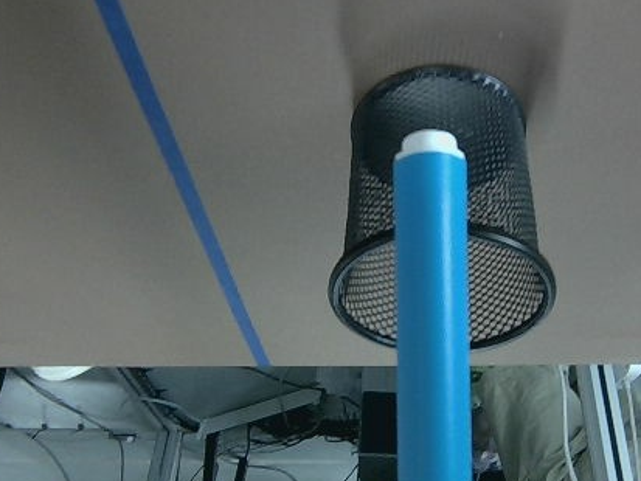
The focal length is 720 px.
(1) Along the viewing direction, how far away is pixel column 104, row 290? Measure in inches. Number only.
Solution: 18.9
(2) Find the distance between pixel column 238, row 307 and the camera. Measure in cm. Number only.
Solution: 48.4
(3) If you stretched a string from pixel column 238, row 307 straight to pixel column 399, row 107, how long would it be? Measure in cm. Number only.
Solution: 21.8
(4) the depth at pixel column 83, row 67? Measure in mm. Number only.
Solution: 335
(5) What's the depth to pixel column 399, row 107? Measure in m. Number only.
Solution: 0.314
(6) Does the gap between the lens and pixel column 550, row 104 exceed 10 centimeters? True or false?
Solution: True
